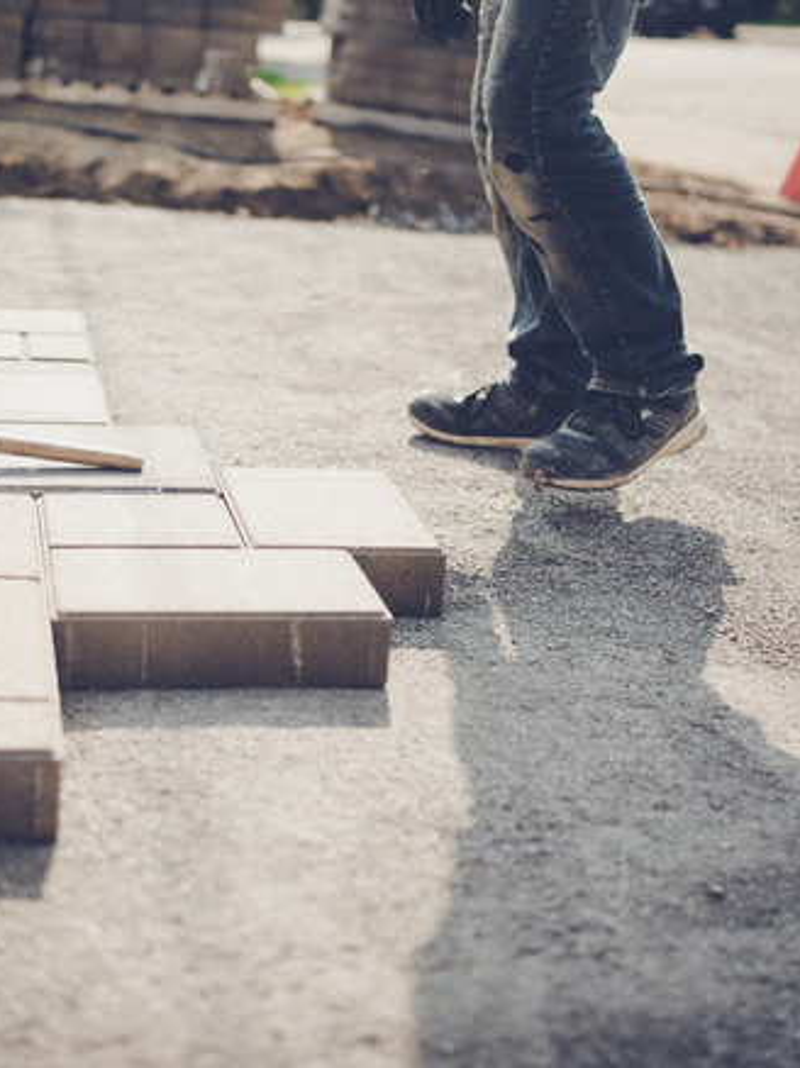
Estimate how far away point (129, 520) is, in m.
2.57
